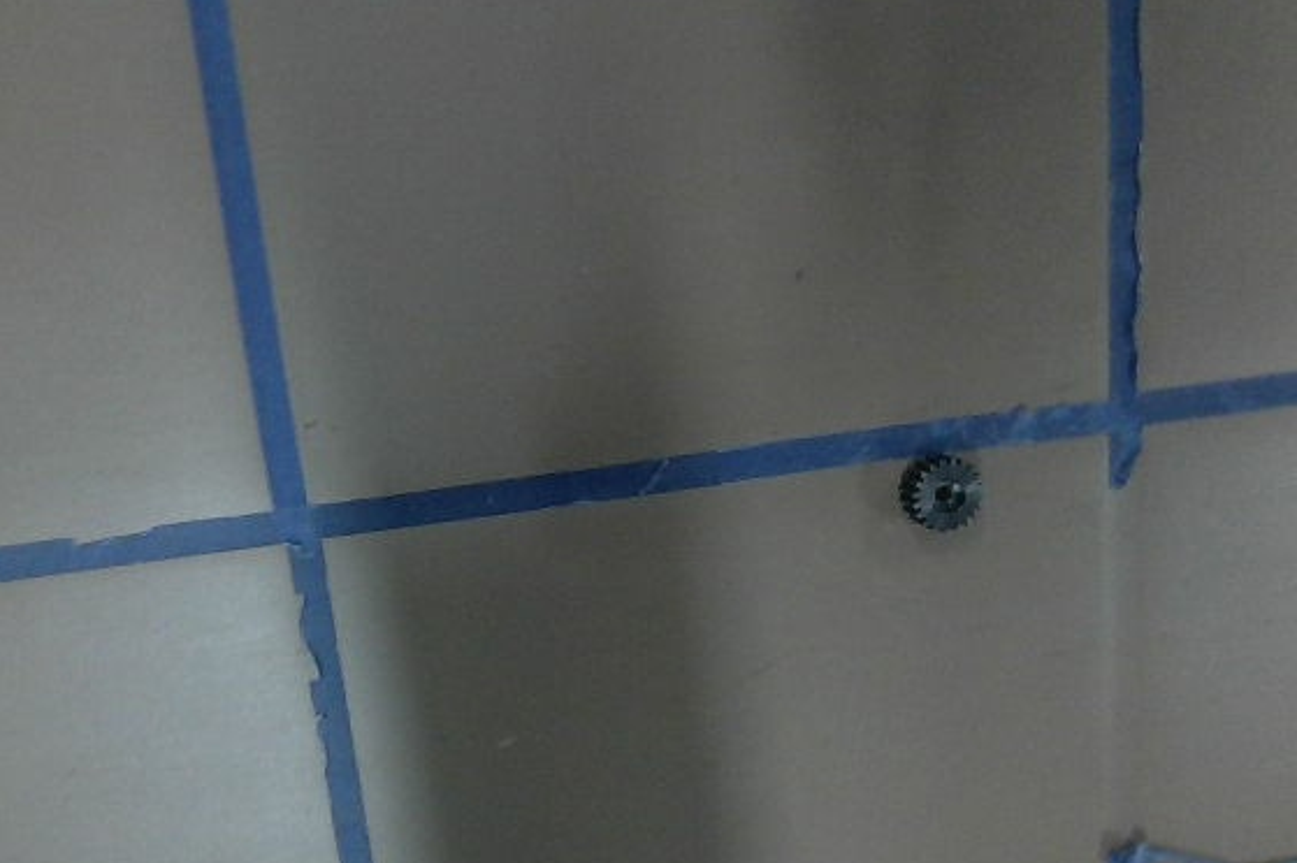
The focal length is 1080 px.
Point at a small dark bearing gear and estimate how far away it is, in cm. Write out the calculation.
Location: (938, 486)
Edge pixels: (901, 492), (982, 492)
Apparent size = 982 - 901 = 81 px
Physical size ~ 2.3 cm
Distance = focal length * physical size / apparent size = 1080 * 2.3 / 81 = 30.7 cm
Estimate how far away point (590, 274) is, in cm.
29.7
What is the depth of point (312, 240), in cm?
29.1
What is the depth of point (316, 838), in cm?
32.9
